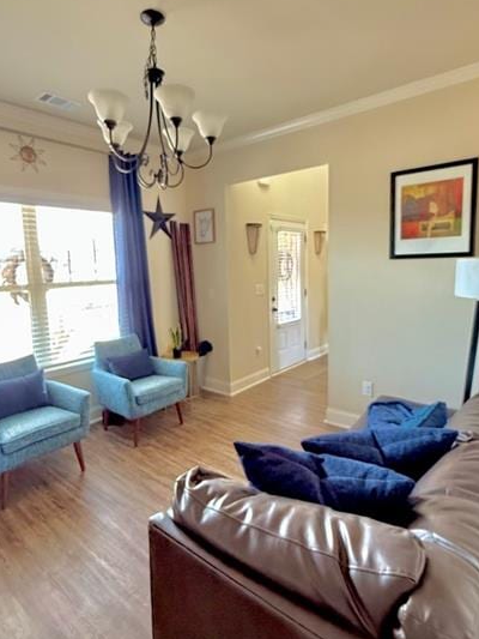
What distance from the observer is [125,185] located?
12.6 feet

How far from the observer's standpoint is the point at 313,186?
5586 millimetres

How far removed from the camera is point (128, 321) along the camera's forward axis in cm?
399

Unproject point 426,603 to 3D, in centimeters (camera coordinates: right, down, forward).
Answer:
(33, 51, 73)

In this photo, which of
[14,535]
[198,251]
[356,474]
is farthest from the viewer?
[198,251]

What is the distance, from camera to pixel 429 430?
4.92ft

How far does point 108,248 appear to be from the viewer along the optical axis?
393 cm

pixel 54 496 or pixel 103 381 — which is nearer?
pixel 54 496

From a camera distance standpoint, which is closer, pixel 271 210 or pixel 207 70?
pixel 207 70

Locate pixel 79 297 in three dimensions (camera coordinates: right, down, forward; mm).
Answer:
(-1552, -214, 3715)

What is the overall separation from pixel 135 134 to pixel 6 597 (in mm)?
3753

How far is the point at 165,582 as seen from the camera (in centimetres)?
113

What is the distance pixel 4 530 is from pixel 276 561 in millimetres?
2129

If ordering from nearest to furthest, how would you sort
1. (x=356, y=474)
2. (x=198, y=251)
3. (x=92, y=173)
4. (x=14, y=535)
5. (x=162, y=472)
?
(x=356, y=474) < (x=14, y=535) < (x=162, y=472) < (x=92, y=173) < (x=198, y=251)

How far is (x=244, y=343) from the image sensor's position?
189 inches

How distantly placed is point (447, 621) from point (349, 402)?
304 cm

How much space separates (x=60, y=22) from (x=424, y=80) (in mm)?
2495

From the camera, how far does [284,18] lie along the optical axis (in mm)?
2072

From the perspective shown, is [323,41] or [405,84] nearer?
[323,41]

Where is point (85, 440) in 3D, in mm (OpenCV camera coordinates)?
(-1392, 1083, 3501)

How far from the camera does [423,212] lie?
3.07 meters

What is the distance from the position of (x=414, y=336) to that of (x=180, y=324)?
259 centimetres

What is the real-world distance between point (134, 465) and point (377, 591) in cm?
257
